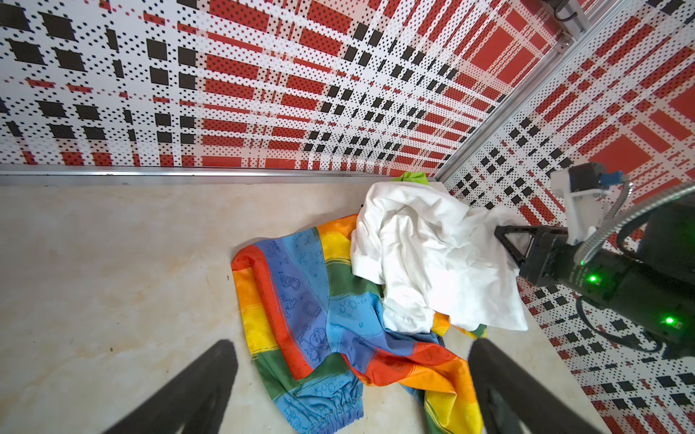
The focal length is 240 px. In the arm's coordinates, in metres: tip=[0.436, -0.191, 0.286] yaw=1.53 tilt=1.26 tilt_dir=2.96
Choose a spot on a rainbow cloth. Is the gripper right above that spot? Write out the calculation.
Rainbow cloth: at (312, 300)
Where the gripper would land: (250, 428)
Gap right in the picture ≈ 0.045 m
Gap up in the picture ≈ 0.129 m
Picture right, in the arm's axes = (cos(yaw), sin(yaw)) = (cos(1.53), sin(1.53)) = (0.041, 0.999)
Picture up, in the arm's axes = (-sin(yaw), cos(yaw)) = (-0.999, 0.041)
Move = gap right × picture right + gap up × picture up = 0.045 × (0.041, 0.999) + 0.129 × (-0.999, 0.041) = (-0.127, 0.050) m
New position = tip + move = (0.436, -0.191) + (-0.127, 0.050) = (0.309, -0.141) m
Length of the move = √((-0.127)² + 0.050²) = 0.136 m
Lined up (within 0.02 m)? 0.136 ≥ 0.02, so no
